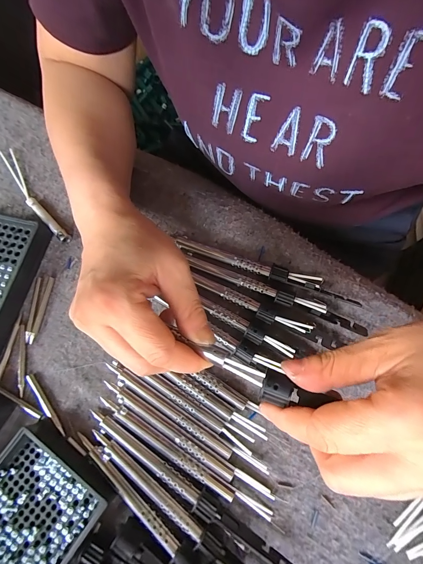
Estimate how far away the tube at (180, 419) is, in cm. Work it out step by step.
Opposite edges: (112, 362), (268, 474)
True span: about 16.0 cm
Span in pixels = sqrt((268 - 112)^2 + (474 - 362)^2) = 192 px
Focal length: about 280 px
Depth = focal length * true span / span in pixels = 280 * 16.0 / 192 = 23.3 cm
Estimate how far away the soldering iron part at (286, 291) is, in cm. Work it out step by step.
Opposite edges: (186, 258), (364, 327)
True span: about 17.5 cm
Span in pixels = sqrt((364 - 186)^2 + (327 - 258)^2) = 191 px
Depth = focal length * true span / span in pixels = 280 * 17.5 / 191 = 25.7 cm
